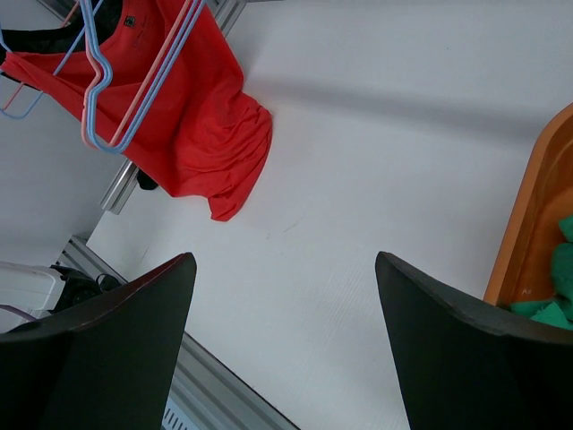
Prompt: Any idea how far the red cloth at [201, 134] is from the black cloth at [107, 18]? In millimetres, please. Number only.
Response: 235

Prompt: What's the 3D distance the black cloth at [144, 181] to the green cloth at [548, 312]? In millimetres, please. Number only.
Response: 741

